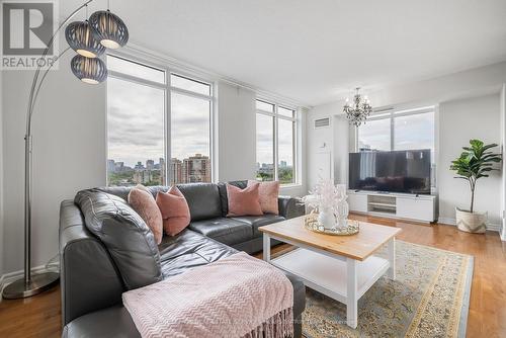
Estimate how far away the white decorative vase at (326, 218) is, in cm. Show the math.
Endpoints: (327, 208), (327, 229)
True size: about 19.4 cm
Apparent size = 229 - 208 = 21 px
Focal length: about 220 px
Distance = focal length * true size / apparent size = 220 * 19.4 / 21 = 203.2 cm
